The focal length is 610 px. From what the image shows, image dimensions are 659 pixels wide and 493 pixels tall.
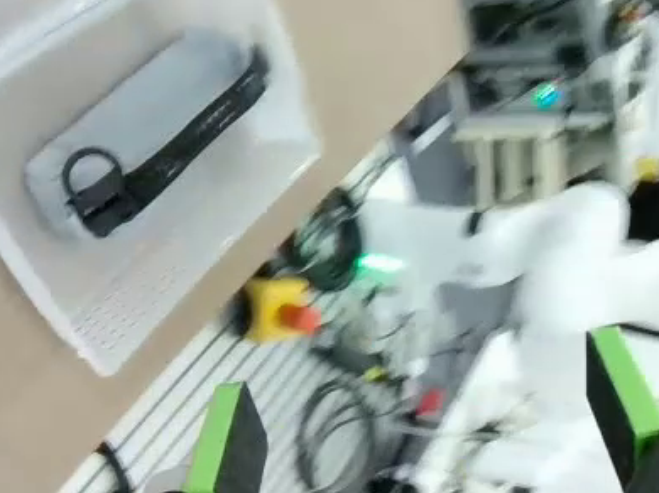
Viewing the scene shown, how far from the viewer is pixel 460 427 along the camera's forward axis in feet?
3.709

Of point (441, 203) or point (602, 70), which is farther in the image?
point (441, 203)

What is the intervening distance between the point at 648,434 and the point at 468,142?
293.4 centimetres

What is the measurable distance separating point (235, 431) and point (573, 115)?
2.627 m

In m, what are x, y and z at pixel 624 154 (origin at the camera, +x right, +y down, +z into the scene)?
(1.145, -0.349, 2.180)

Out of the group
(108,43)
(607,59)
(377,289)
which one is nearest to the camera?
(108,43)

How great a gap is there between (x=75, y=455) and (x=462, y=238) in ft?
1.915

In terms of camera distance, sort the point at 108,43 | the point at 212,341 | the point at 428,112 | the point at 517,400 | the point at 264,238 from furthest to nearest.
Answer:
the point at 428,112
the point at 517,400
the point at 212,341
the point at 264,238
the point at 108,43

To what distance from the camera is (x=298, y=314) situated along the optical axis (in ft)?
2.456

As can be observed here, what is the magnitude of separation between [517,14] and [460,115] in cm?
55.1

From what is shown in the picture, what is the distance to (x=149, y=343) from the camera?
1.720 feet

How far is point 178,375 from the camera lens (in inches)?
28.37

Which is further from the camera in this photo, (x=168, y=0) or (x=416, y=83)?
(x=416, y=83)

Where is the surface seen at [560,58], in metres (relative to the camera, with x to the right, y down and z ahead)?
(0.968, -0.794, 2.381)

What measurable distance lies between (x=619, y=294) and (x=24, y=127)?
0.680 metres

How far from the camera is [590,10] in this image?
206.0cm

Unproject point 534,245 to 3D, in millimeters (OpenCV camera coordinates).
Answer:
(281, 1, 810)

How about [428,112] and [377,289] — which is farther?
[428,112]

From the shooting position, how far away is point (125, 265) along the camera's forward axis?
19.52 inches

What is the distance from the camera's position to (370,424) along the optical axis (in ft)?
3.451

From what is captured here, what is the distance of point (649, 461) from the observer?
8.6cm

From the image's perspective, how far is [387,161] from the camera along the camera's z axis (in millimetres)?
1002

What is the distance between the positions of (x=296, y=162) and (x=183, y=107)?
11.9cm
